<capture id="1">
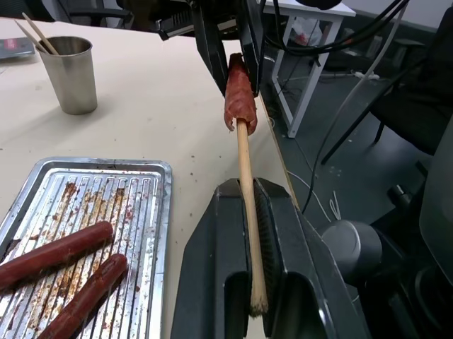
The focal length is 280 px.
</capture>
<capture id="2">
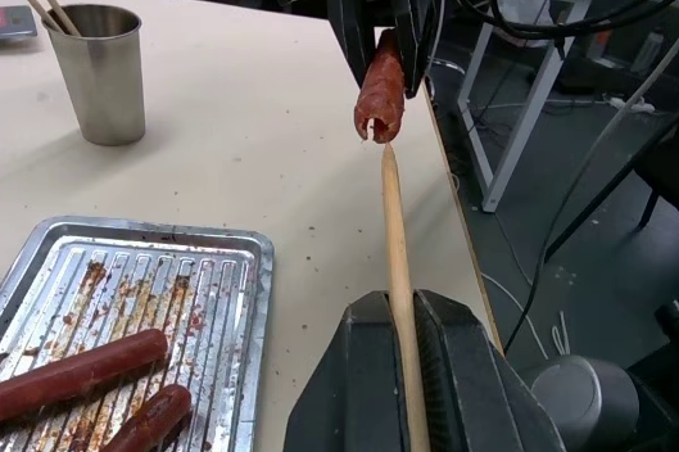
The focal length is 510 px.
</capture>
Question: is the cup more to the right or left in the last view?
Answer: Left.

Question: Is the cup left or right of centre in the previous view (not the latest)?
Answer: Left.

